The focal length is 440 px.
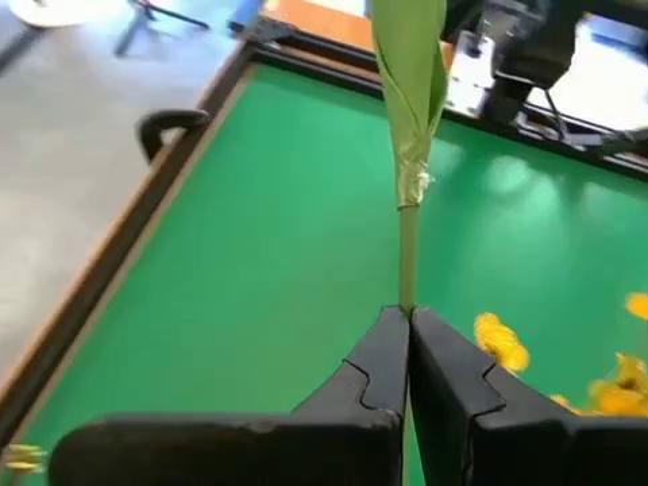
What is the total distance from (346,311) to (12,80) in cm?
187.4

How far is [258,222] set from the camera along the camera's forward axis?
0.502m

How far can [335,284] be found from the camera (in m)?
0.470

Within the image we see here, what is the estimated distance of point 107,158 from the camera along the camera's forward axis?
1604mm

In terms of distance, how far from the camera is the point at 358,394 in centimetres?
6.3

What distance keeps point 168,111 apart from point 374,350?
0.521 m

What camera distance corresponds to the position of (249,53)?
2.050 ft

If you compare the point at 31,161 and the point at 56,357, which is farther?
the point at 31,161

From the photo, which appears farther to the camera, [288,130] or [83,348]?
[288,130]

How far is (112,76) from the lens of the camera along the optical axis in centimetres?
180.5

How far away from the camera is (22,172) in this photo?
155.0 cm

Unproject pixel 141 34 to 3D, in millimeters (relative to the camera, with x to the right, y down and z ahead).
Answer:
(-768, -884, 1939)

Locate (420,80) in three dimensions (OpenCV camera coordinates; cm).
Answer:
(2.3, -3.8, 10.0)

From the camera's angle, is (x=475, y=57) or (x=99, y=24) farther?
(x=99, y=24)

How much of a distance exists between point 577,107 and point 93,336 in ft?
2.241

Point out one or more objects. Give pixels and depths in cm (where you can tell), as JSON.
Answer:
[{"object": "furled leaf", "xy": [415, 93], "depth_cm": 10.1}, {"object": "thin green stem", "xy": [408, 257]}]

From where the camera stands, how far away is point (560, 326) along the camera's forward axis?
0.462 meters

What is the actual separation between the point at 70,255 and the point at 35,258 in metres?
0.095
